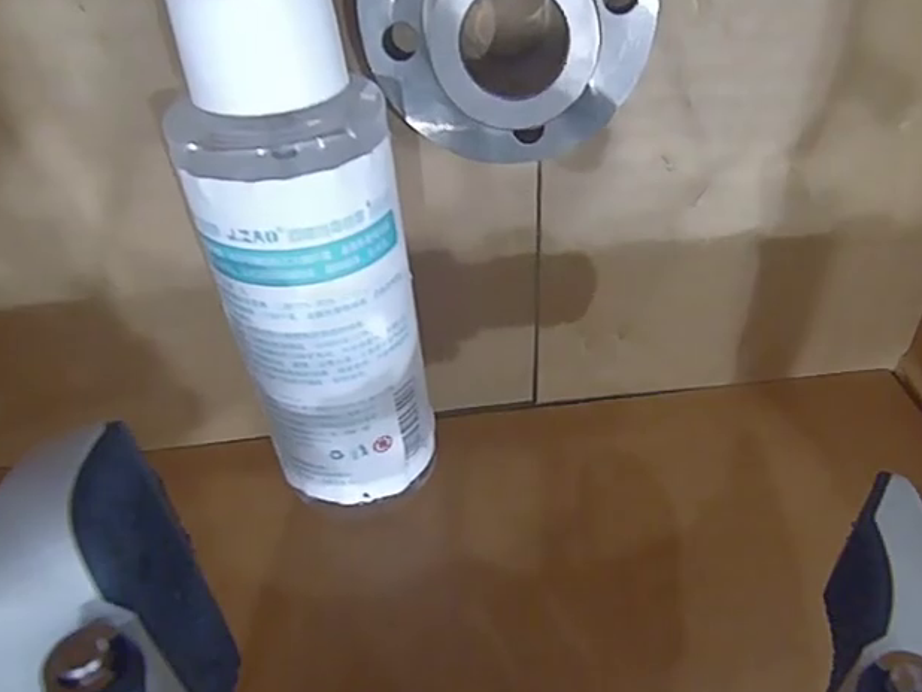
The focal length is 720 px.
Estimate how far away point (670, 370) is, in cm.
20.5
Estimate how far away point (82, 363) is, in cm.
17.7
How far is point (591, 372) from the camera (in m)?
0.20
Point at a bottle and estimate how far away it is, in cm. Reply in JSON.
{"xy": [279, 145], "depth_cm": 11.7}
